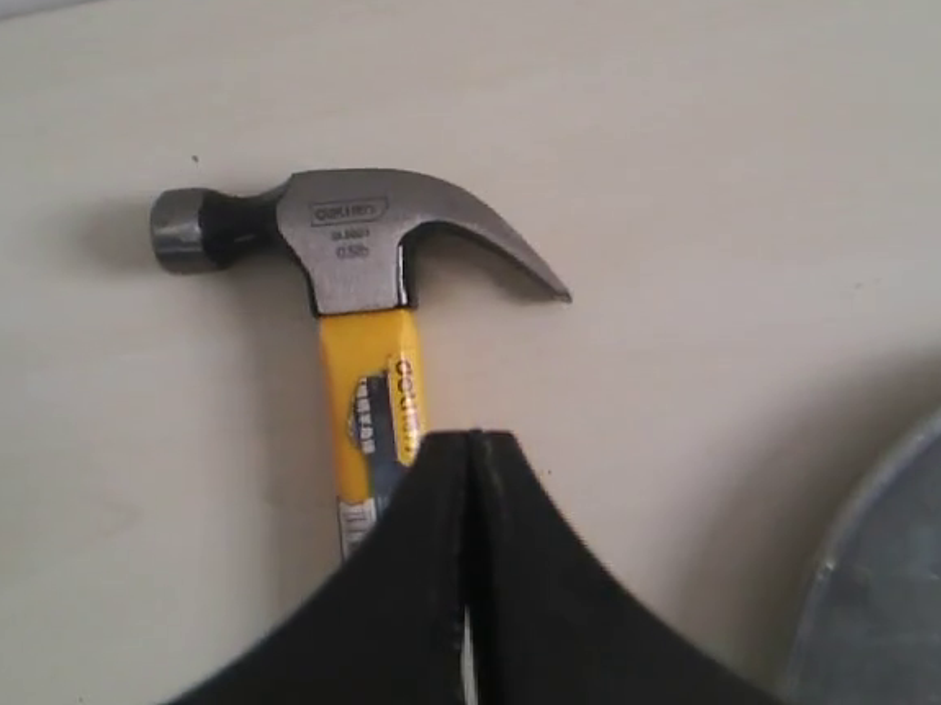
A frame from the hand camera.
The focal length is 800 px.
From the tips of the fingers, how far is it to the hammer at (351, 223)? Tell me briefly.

The distance from the fingertips to the hammer at (351, 223) is 97 mm.

